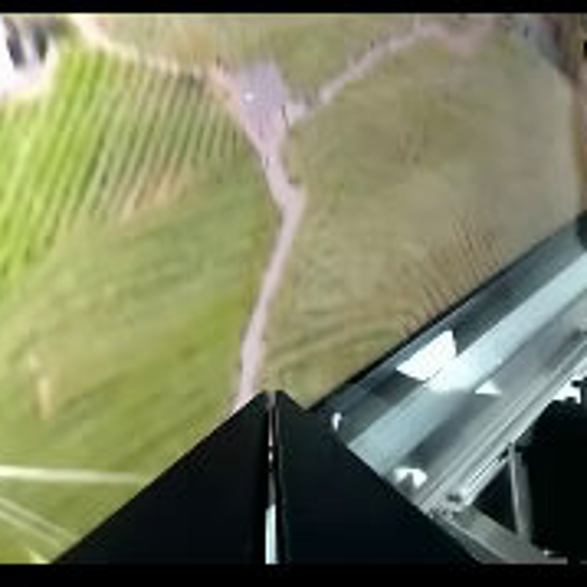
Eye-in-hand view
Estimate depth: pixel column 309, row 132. 0.482 metres
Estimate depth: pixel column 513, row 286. 0.718 metres
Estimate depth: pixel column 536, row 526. 0.740 metres
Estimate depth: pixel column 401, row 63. 0.547 metres
